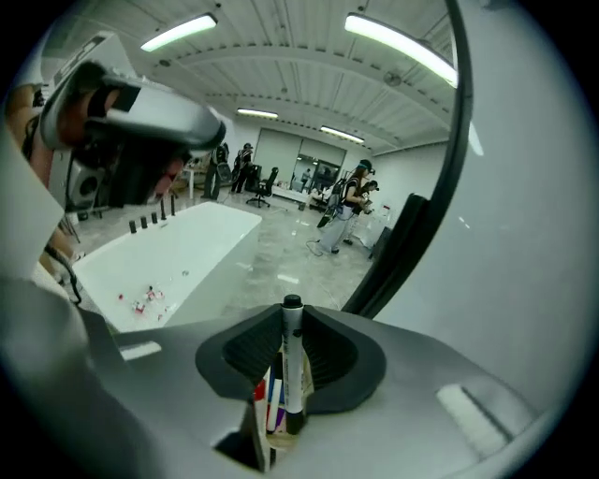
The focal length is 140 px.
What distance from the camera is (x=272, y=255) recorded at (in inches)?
78.87

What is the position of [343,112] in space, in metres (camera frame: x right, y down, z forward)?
(1.052, -2.904, 2.580)

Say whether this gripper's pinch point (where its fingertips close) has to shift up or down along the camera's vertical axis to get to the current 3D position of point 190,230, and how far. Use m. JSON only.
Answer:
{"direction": "up", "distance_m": 0.105}

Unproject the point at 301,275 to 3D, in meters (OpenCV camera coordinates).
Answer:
(0.051, 0.497, 1.788)

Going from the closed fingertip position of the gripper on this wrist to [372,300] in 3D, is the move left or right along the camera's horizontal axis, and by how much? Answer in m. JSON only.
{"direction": "right", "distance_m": 0.092}

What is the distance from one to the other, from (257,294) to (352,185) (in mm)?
1911

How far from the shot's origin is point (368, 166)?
5.944 feet

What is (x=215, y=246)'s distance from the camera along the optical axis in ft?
2.99

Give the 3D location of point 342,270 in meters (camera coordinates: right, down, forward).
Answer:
(0.696, 0.531, 2.138)

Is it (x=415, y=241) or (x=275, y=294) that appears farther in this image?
(x=275, y=294)

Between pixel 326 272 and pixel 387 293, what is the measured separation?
1.95m

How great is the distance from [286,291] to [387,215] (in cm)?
309.2

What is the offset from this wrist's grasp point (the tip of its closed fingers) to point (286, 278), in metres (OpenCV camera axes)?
(-0.126, 0.446, 1.561)

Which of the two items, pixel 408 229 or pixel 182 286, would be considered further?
pixel 182 286

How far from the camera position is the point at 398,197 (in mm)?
2929

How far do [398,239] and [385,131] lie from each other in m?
4.21

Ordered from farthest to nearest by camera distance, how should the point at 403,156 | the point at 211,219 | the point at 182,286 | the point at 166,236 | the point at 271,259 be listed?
the point at 403,156, the point at 271,259, the point at 211,219, the point at 166,236, the point at 182,286

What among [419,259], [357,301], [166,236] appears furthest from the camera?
[166,236]

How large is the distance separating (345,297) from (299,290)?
23.68 inches

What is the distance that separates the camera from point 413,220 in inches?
4.33

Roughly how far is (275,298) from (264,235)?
1367 mm

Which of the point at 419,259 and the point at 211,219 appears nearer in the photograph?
the point at 419,259

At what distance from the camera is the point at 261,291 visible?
138.5 centimetres

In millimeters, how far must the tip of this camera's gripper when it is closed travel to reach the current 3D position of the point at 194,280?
745

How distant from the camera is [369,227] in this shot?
3.35m

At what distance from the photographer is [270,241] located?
234.0 cm

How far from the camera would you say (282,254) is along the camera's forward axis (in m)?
2.11
